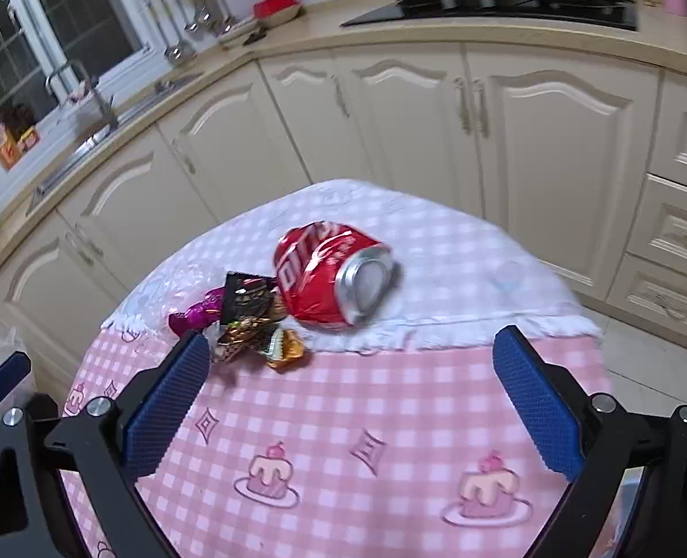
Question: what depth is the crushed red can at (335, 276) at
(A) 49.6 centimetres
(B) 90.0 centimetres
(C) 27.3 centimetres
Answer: C

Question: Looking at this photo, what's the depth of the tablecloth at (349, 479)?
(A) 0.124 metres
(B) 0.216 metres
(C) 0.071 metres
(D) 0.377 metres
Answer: B

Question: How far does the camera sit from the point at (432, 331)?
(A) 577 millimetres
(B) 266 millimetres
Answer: B

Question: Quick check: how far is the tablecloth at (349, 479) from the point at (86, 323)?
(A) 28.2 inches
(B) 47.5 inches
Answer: B

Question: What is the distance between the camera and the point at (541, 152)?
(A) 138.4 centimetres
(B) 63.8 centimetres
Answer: B

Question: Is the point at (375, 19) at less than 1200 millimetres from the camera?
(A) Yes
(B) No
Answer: A

